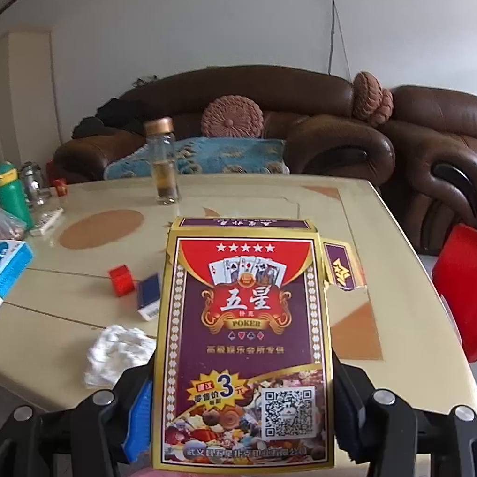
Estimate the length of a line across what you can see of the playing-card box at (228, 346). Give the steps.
Real size: about 5.7 cm
Edge pixels: (156, 344), (331, 349)
Apparent size = sqrt((331 - 156)^2 + (349 - 344)^2) = 175 px
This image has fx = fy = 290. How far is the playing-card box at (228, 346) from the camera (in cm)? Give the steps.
Distance = focal length * real size / apparent size = 290 * 5.7 / 175 = 9.4 cm
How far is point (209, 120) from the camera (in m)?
1.52
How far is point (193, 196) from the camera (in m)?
0.70
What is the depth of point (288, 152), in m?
1.20
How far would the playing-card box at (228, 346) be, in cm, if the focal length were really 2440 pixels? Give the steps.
Distance = focal length * real size / apparent size = 2440 * 5.7 / 175 = 79.5 cm
